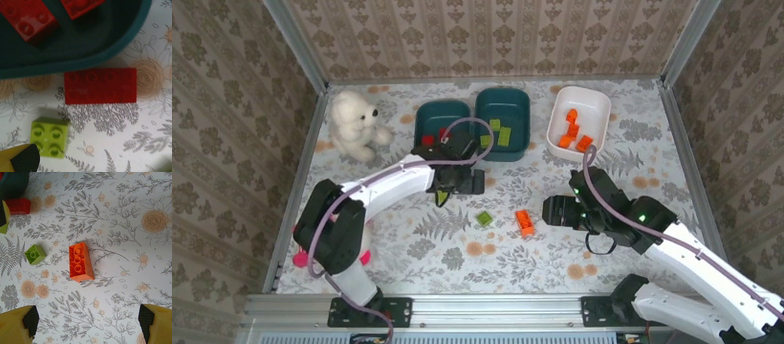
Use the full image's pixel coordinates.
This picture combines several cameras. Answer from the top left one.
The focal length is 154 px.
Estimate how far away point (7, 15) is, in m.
0.120
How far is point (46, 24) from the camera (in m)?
0.124
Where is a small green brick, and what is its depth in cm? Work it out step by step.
Location: (49, 136)
Endpoints: (47, 156), (51, 118)
Apparent span = √((51 - 47)² + (156 - 118)²) = 38 px
Real span ≈ 3.5 cm
Depth = focal length · real span / apparent span = 154 · 3.5 / 38 = 14.2 cm
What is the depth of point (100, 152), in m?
0.160
